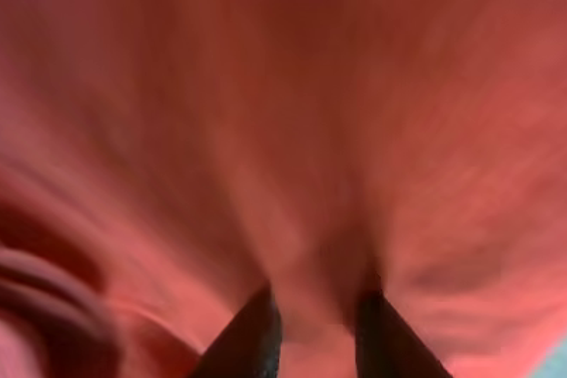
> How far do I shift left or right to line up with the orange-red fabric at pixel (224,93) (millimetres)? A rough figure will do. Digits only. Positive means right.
-21
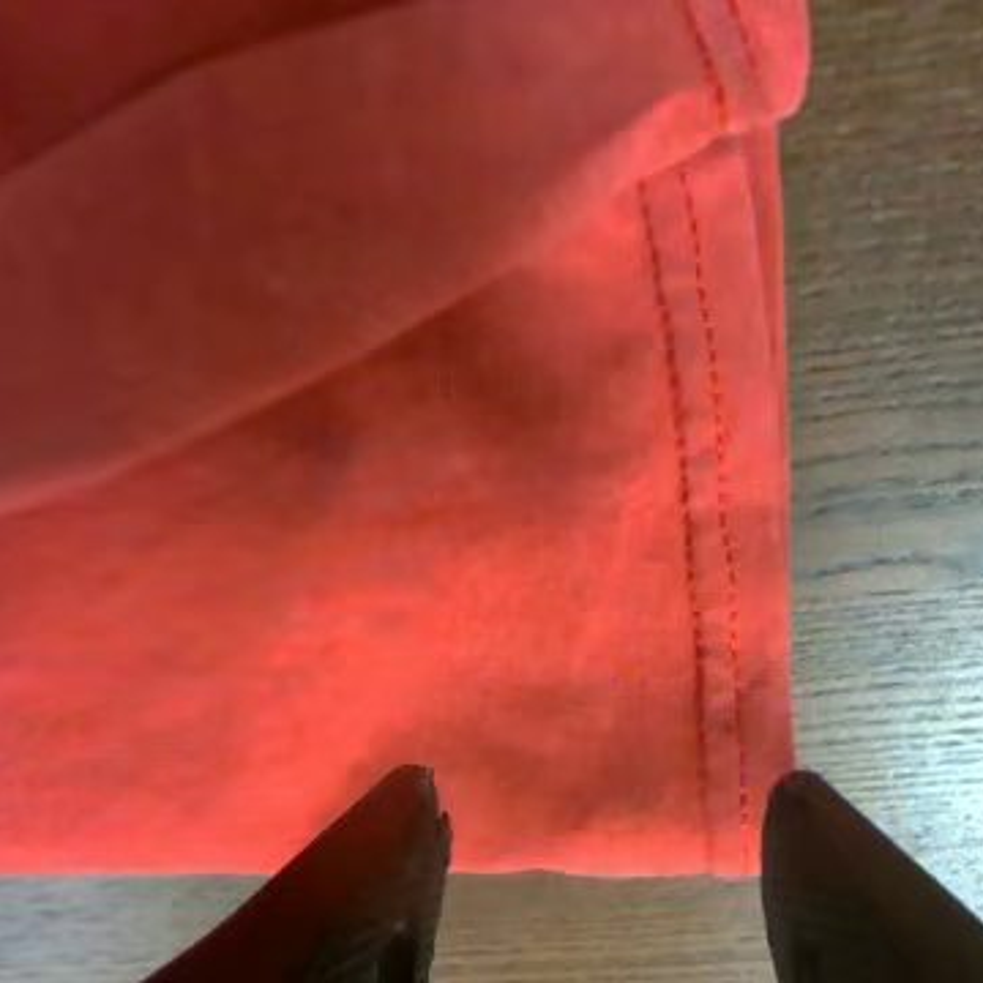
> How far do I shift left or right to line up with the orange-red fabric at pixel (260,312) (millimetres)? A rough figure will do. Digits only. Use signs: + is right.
-49
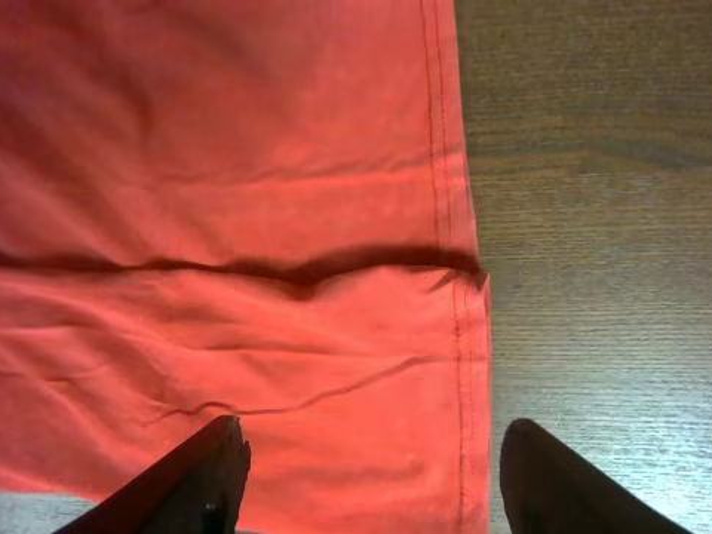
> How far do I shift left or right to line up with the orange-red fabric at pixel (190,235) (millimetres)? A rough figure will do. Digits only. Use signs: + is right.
-97
